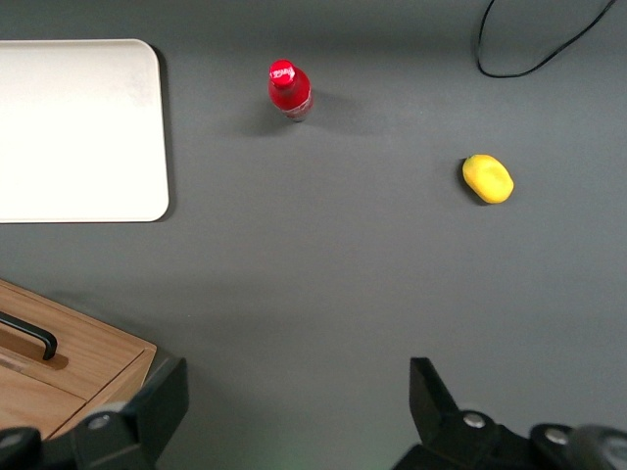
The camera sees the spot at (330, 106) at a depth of 0.558 m.
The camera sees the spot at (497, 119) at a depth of 0.562 m.
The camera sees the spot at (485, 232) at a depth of 0.592 m.
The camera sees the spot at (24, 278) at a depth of 0.602 m.
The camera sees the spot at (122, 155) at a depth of 0.568 m.
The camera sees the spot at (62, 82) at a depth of 0.550 m.
